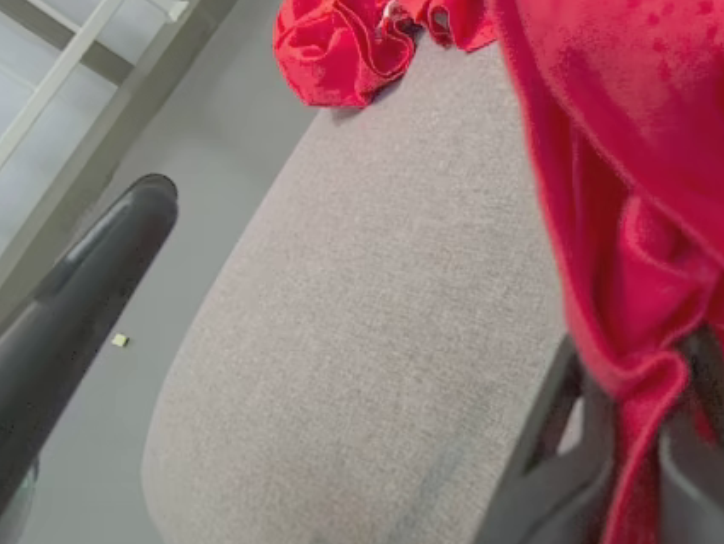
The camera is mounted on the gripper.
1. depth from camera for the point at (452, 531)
26.8 centimeters from the camera.
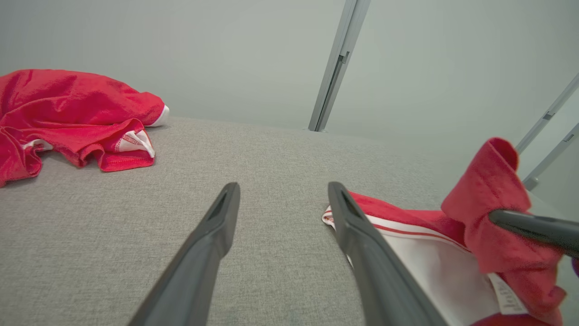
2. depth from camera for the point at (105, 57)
56.5 centimeters from the camera.
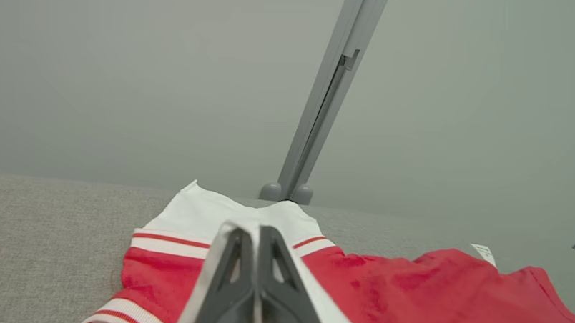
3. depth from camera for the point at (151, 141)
57.1 centimeters from the camera.
